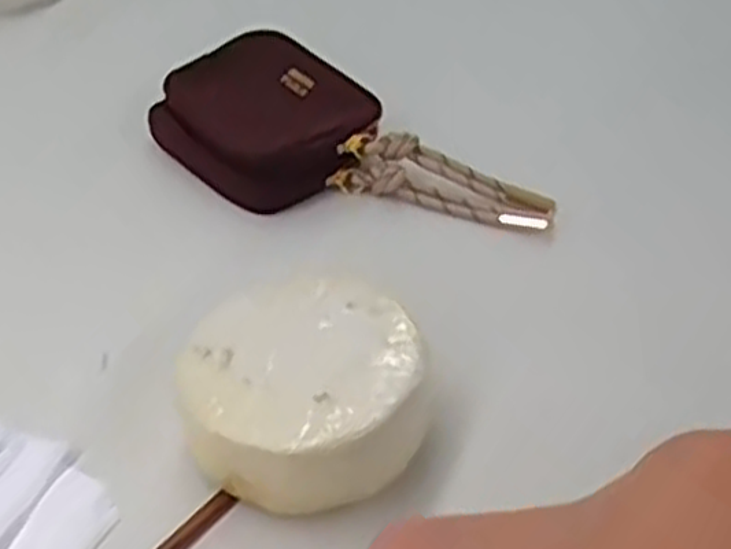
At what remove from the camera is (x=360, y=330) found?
0.39 meters

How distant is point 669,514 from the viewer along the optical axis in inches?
8.94

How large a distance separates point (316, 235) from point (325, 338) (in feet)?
0.43

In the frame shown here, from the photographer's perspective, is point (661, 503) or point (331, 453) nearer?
point (661, 503)

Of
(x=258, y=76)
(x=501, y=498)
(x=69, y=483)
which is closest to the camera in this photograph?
(x=69, y=483)

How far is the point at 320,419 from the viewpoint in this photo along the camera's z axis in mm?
356

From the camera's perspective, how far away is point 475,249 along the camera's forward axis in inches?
19.65

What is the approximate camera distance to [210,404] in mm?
369

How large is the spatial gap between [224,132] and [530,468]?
9.06 inches

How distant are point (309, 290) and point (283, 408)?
0.213ft

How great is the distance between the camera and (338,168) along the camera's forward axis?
1.681 feet

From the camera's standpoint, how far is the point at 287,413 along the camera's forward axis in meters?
0.36

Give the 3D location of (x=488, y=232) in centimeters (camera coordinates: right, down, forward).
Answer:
(6.2, -2.1, 50.2)

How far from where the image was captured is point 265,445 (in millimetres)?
351

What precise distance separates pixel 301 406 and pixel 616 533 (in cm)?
16.5

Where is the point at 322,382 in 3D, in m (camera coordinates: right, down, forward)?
(-0.016, 0.040, 0.372)

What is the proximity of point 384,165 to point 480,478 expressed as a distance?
0.17m

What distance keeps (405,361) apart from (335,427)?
4.1cm

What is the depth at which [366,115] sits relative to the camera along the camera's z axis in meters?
0.52

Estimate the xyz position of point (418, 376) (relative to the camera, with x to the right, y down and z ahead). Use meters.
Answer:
(0.020, 0.038, 0.371)

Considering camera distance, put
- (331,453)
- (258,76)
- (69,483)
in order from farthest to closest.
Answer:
(258,76) > (69,483) > (331,453)

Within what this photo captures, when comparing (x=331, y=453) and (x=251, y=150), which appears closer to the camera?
(x=331, y=453)

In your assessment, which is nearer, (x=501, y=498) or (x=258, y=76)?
(x=501, y=498)
